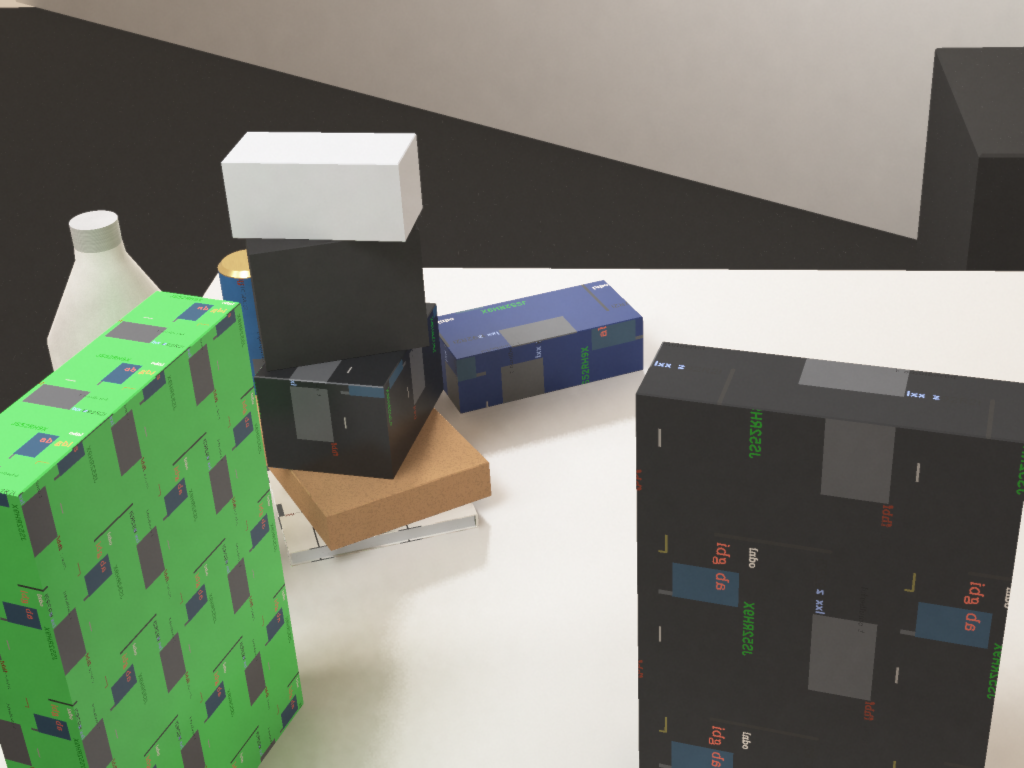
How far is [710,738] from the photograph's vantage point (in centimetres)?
87.2

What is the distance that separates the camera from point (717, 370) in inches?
30.97

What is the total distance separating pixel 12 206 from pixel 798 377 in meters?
3.43

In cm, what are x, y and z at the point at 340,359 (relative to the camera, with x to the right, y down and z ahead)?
(-13.2, -1.9, 114.9)

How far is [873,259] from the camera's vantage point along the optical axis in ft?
10.97

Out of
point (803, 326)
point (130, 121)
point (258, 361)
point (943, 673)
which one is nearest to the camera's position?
point (943, 673)

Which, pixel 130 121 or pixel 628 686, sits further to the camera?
pixel 130 121

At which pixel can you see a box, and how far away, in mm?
(538, 345), 1318 mm

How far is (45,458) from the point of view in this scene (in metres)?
0.72

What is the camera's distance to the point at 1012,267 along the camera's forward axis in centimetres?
216.4

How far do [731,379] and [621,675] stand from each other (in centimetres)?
31.2

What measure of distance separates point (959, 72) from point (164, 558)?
74.88 inches

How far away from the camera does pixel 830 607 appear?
79.8 centimetres

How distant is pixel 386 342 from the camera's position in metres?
1.15

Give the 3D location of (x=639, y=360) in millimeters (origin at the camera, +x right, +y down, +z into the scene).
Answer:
(116, -21, 1366)

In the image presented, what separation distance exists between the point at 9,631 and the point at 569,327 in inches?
26.91

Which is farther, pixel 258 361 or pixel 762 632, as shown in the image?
pixel 258 361

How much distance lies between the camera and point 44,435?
0.74 metres
